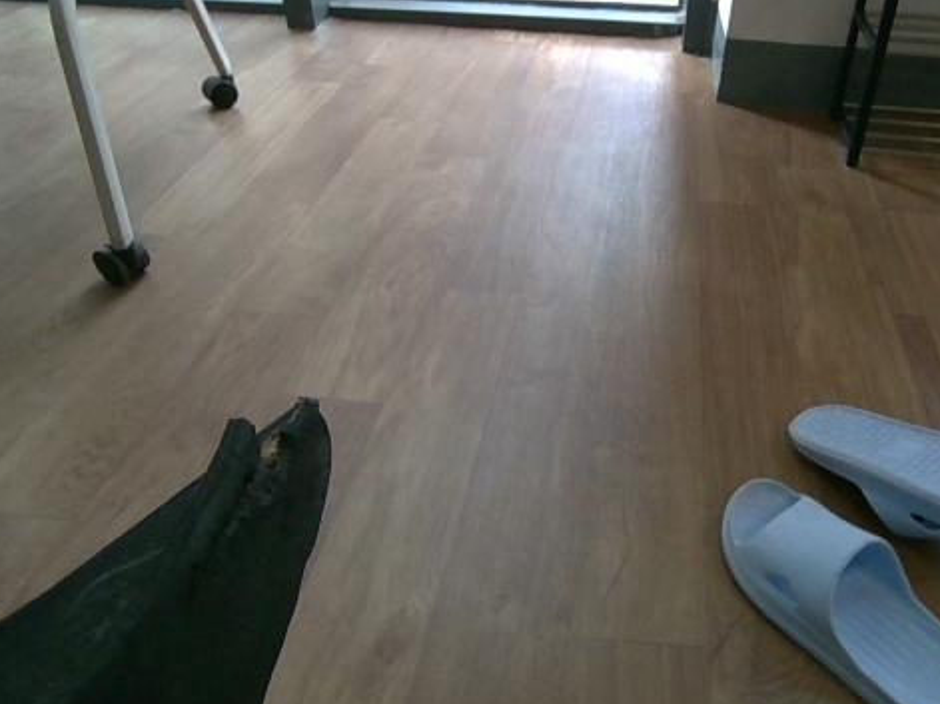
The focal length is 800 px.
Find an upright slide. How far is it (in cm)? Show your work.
Location: (855, 601)
Endpoints: (822, 663), (902, 569)
Span in pixels = √((902 − 822)² + (663 − 569)²) = 123 px
True span ≈ 9.2 cm
Distance = focal length × true span / span in pixels = 800 × 9.2 / 123 = 59.8 cm
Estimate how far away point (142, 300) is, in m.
0.941
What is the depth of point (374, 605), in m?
0.617
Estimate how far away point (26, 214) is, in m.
1.113
